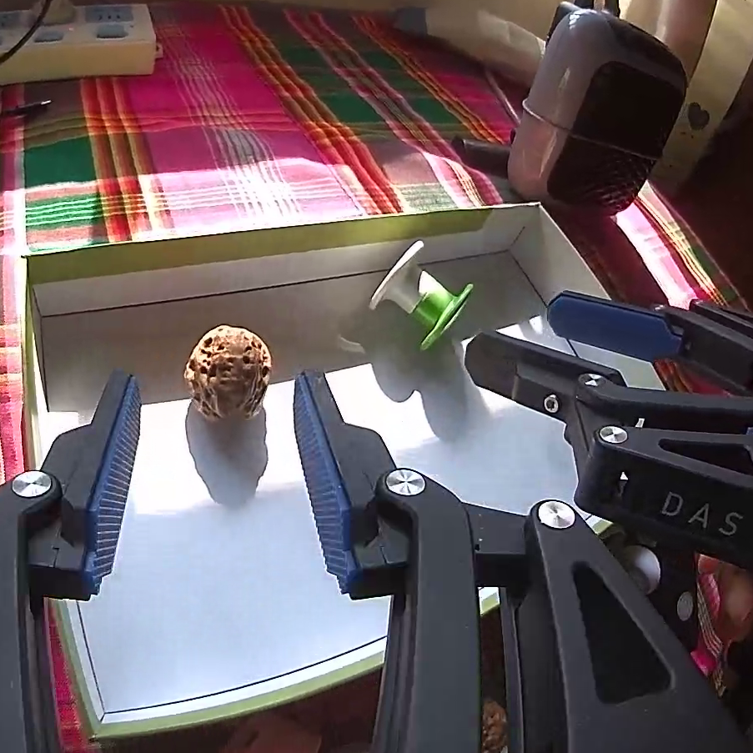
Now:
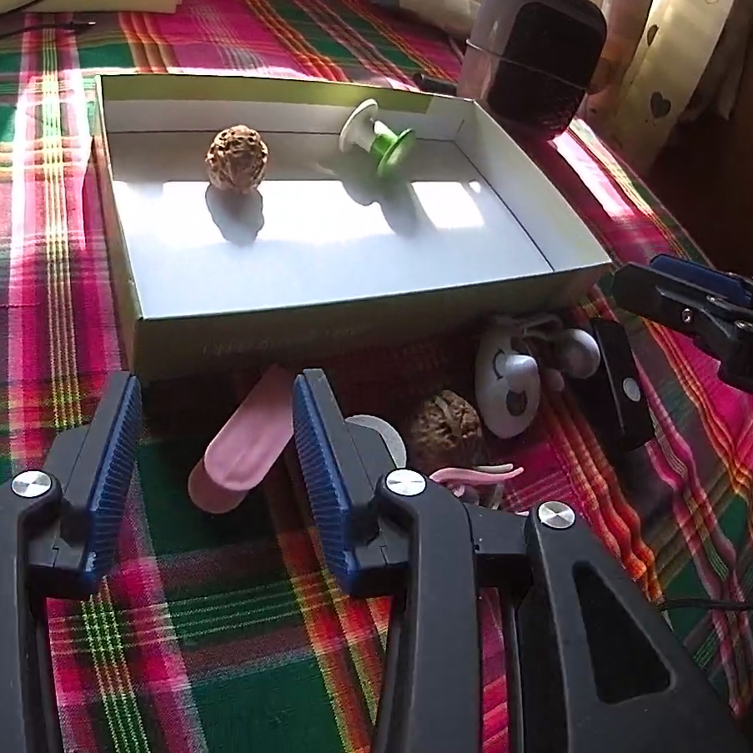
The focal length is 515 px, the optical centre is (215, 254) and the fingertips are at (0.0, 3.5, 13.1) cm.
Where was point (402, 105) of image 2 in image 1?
[452, 226]
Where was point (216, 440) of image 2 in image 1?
out of view
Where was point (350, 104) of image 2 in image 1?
[385, 242]
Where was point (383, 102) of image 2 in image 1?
[429, 233]
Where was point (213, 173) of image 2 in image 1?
[194, 399]
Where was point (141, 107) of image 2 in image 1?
[93, 285]
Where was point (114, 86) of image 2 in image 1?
[54, 264]
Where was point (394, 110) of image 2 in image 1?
[442, 235]
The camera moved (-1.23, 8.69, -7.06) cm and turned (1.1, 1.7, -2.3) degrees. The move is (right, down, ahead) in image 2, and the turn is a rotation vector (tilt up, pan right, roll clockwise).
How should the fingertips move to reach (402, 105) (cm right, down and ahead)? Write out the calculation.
In image 1: (452, 226)
Lens distortion: too large to triangulate
Depth ≈ 29.0 cm
Right of the camera ≈ 11.4 cm
Down from the camera ≈ -9.1 cm
Offset = (right, down, depth) − fingertips = (11.4, -9.1, 29.0) − (0.0, 3.5, 13.1) = (11.4, -12.6, 15.9) cm
Would the fingertips close on that exact spot? no
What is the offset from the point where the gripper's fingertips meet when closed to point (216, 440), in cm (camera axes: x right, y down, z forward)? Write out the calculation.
In image 1: out of view, so can't triangulate
Depth ≈ 13.4 cm
Right of the camera ≈ 0.0 cm
Down from the camera ≈ 5.1 cm
Offset = (right, down, depth) − fingertips = (0.0, 5.1, 13.4) − (0.0, 3.5, 13.1) = (0.0, 1.6, 0.3) cm
Would the fingertips close on that exact spot? maybe
